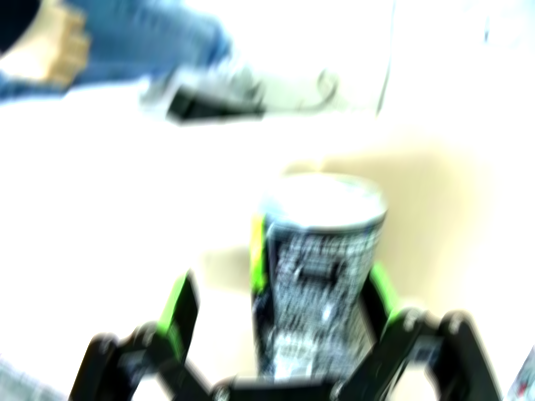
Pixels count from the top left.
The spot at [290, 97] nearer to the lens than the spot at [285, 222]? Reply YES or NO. NO
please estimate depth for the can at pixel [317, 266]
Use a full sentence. The depth of the can at pixel [317, 266] is 9.6 cm.
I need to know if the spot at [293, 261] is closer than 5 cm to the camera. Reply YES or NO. NO
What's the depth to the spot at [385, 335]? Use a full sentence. From the viewpoint of this photo, the spot at [385, 335] is 8.5 cm away.
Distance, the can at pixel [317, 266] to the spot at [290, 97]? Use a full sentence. A string stretched from the can at pixel [317, 266] to the spot at [290, 97] would measure 70.9 cm.
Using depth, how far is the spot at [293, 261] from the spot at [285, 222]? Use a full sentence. The 3D distance between the spot at [293, 261] and the spot at [285, 222] comes to 1.4 cm.
